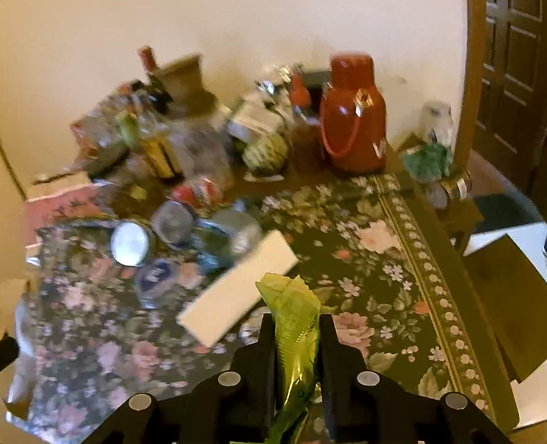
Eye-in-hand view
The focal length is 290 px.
Please identify which of pixel (457, 384) and pixel (343, 240) is nearest the camera.
A) pixel (457, 384)
B) pixel (343, 240)
A
how far away is pixel (271, 147) from the camera in this shot
A) 488 mm
B) 168 mm
C) 831 mm
D) 287 mm
A
How far away from the viewer does pixel (394, 117) sit?
A) 366 mm
B) 744 mm
C) 1514 mm
D) 3079 mm
B
Looking at this photo, would you say pixel (99, 375) is nearer to the camera than pixel (215, 69)?
A) No
B) Yes
B
For this image, determine the depth of pixel (117, 98).
A) 653 mm
B) 359 mm
A
How much is the distance from pixel (117, 98) to pixel (343, 240)?
A) 699 mm
B) 382 mm
C) 114 mm
D) 209 mm
A
